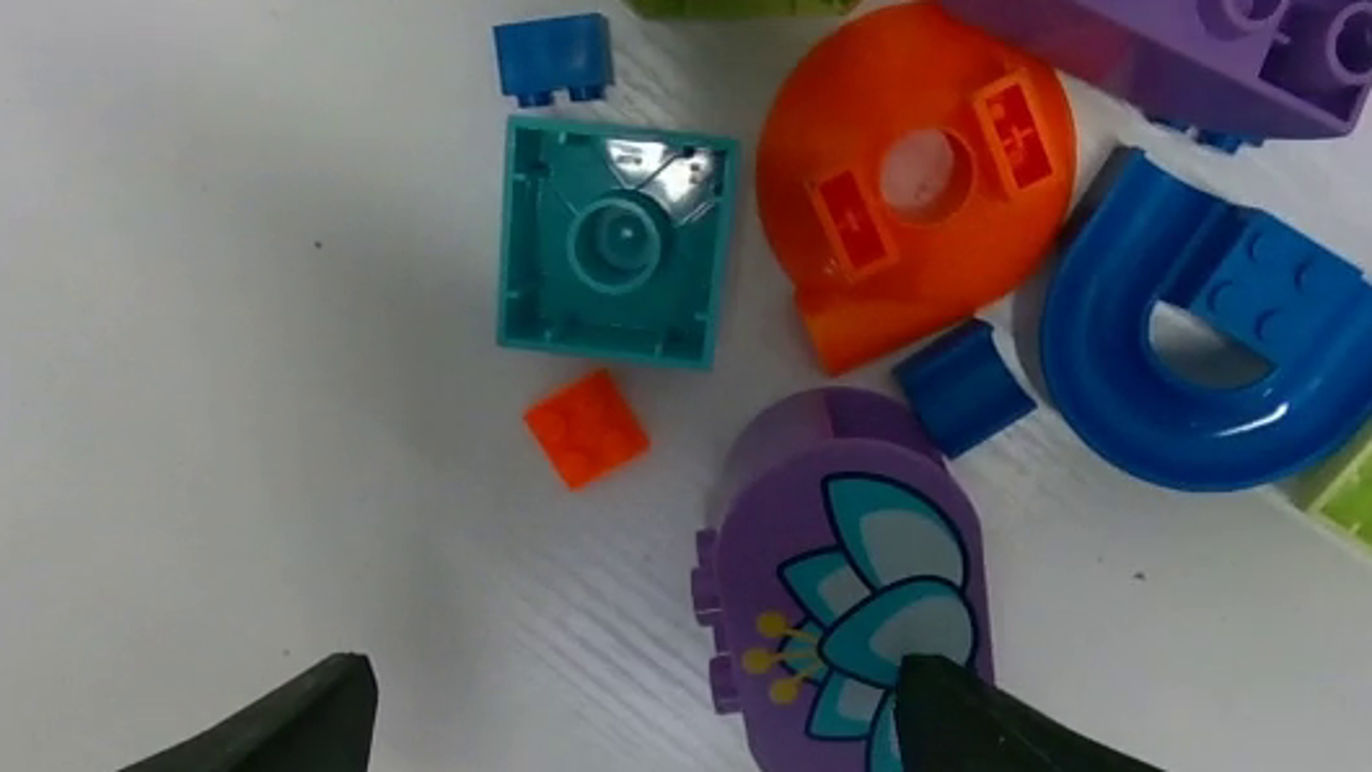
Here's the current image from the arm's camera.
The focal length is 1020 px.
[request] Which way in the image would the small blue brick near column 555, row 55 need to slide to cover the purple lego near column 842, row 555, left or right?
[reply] Right
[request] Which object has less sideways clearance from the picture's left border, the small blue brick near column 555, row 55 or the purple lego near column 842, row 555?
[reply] The small blue brick
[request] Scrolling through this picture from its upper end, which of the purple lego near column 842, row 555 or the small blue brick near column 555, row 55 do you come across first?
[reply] The small blue brick
